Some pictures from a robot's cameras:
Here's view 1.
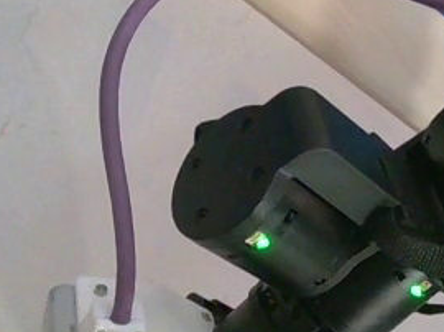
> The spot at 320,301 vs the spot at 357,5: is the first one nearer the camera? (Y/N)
Y.
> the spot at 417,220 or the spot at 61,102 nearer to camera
The spot at 417,220.
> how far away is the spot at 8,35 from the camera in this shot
24.1 in.
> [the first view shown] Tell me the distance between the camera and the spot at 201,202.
9.7 in.
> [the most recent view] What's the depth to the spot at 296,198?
9.0 in.
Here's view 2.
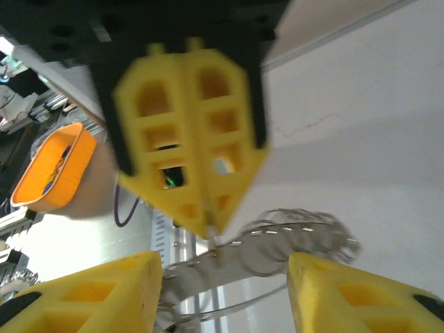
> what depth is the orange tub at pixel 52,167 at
30.0 in.
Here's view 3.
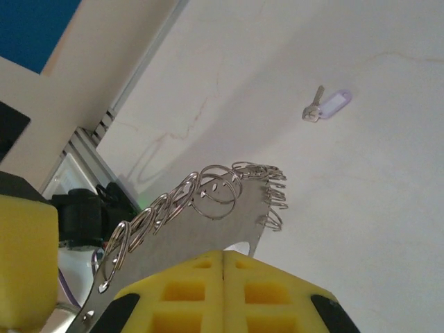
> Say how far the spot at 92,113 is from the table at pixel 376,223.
25.3 in.
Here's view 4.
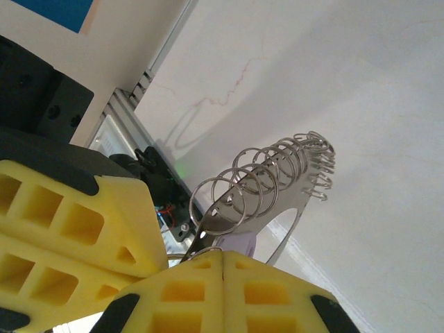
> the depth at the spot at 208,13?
20.0 in.
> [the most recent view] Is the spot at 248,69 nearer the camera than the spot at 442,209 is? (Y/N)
N.
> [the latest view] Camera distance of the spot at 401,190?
11.7 in.
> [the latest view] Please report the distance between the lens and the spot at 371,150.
12.6 in.
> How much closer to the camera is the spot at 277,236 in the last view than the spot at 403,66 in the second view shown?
2.9 in.
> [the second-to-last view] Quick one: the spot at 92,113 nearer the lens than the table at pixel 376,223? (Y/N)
N.
